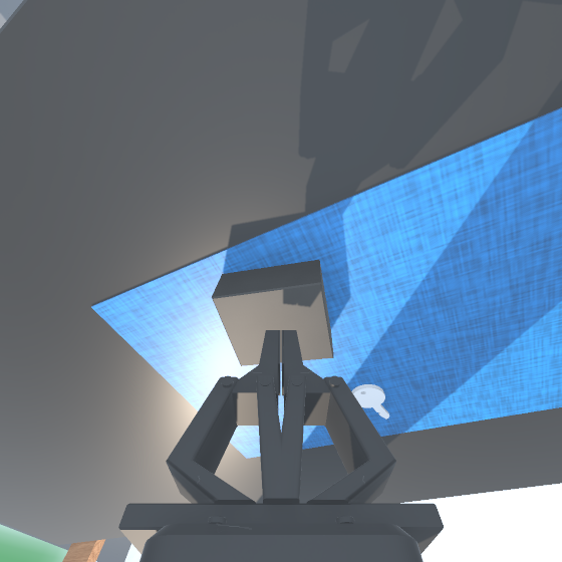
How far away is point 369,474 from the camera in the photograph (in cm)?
8.6

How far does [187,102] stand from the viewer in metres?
0.131

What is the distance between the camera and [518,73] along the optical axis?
0.382ft

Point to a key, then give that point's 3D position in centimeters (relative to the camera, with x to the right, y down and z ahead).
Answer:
(371,398), at (7.4, 9.6, 23.2)

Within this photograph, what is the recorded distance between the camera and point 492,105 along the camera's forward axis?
0.123 m

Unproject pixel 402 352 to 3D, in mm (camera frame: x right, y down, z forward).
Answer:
(88, 52, 206)

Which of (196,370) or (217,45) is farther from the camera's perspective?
(196,370)

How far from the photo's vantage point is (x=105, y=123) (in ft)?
0.454

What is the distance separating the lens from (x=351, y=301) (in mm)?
184

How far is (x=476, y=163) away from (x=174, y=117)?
14.4 centimetres

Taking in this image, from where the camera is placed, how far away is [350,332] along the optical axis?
19.9cm

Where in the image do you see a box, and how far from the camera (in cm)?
(275, 309), 15.9 cm

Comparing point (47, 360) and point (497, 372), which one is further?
point (47, 360)

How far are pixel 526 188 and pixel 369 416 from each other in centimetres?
20.4

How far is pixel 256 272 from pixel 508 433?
0.882 ft

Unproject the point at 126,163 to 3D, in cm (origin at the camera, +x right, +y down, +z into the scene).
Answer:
(-8.0, -6.1, 14.8)

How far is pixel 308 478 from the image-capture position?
0.329m

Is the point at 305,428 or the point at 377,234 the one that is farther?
the point at 305,428

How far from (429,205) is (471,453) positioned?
0.263 metres
